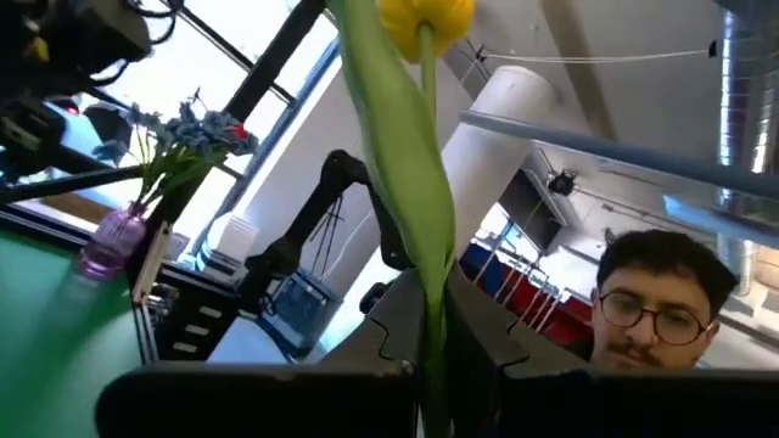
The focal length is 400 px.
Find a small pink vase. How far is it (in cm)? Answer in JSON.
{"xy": [117, 236], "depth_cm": 63.9}
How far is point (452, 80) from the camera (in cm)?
350.7
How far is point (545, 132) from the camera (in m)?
2.500
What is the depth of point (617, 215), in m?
4.156
